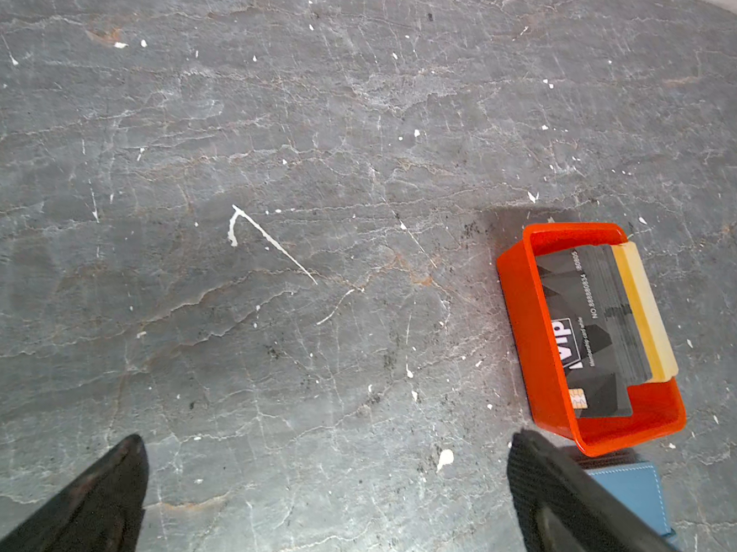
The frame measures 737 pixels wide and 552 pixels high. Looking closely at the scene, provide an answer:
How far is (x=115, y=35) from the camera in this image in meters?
0.219

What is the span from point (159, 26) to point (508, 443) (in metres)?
0.351

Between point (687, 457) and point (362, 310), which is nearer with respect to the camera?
point (362, 310)

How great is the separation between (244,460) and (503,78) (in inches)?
14.04

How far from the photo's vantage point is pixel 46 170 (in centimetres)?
18.8

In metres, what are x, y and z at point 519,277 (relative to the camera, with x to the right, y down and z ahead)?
(0.100, 0.000, 0.262)

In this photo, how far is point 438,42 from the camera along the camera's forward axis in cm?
32.6

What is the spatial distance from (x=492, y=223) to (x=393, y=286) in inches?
4.00

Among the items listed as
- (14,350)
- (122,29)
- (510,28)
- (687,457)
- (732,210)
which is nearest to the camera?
(14,350)

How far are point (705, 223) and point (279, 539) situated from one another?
0.469 metres

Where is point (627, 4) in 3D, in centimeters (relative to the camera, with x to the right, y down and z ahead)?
(31.6, -31.3, 46.6)

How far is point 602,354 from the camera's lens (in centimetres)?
25.3

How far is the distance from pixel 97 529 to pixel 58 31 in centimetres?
27.3

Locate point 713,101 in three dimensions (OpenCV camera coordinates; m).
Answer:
(0.414, -0.199, 0.476)

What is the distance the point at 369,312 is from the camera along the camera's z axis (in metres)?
0.242

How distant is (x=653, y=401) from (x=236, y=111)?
0.337 metres

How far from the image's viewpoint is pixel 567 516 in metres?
0.078

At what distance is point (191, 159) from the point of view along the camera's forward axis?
220 millimetres

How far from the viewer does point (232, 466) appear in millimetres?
194

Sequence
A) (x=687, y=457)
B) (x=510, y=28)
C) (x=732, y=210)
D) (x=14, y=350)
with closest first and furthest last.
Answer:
(x=14, y=350)
(x=687, y=457)
(x=510, y=28)
(x=732, y=210)

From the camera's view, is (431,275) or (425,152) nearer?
(431,275)

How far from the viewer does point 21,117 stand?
189 mm

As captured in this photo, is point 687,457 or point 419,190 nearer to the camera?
point 419,190
